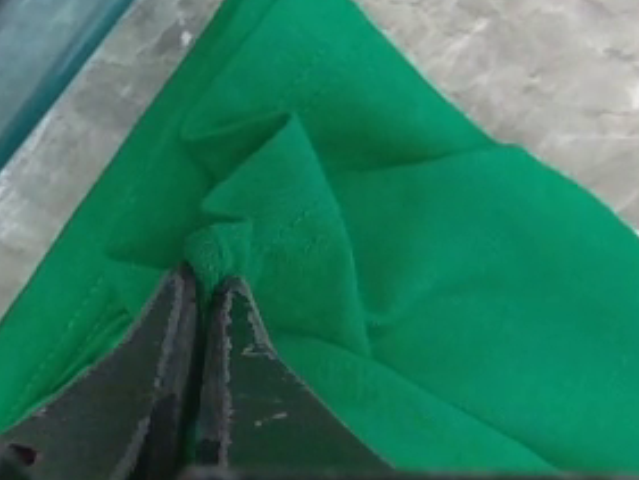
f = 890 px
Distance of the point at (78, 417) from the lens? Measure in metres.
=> Close to 0.086 m.
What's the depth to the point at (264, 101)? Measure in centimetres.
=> I'd say 20.0 cm.
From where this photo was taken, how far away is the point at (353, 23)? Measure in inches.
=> About 7.9 in from the camera.
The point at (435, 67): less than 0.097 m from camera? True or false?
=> false
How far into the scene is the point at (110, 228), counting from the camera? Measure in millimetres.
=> 202 mm, roughly.
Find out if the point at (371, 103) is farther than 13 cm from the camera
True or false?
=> true
